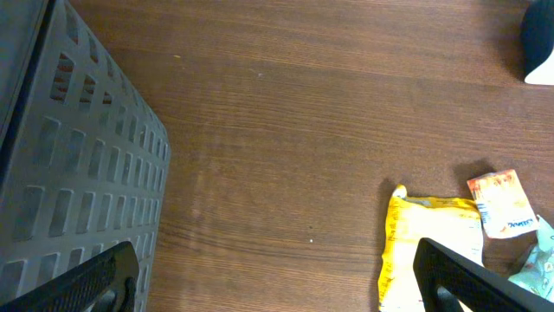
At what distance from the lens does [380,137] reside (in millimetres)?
389

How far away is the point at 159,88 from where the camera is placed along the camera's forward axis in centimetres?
40.7

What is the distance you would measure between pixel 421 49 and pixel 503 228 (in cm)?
26.5

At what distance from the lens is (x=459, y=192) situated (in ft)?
1.222

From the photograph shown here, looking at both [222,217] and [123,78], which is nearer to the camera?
[123,78]

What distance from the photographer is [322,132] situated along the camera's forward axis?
391 millimetres

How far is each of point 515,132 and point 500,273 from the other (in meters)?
0.192

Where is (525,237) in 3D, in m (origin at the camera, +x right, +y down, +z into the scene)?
(0.319, 0.105, 0.360)

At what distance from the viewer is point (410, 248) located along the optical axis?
338 millimetres

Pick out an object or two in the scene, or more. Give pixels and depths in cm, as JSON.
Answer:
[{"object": "grey slotted basket", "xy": [69, 173], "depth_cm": 17.3}, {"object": "yellow packet", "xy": [437, 227], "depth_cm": 34.2}]

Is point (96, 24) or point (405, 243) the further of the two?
point (96, 24)

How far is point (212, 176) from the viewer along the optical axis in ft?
1.246

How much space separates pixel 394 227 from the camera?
0.346 m

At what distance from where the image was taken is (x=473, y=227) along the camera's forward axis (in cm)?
34.2

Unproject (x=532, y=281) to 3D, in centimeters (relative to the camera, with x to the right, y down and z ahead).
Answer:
(29.5, 14.4, 32.3)

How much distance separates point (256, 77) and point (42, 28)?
290 millimetres

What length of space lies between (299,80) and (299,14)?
0.359 ft

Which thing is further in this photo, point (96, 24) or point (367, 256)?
point (96, 24)
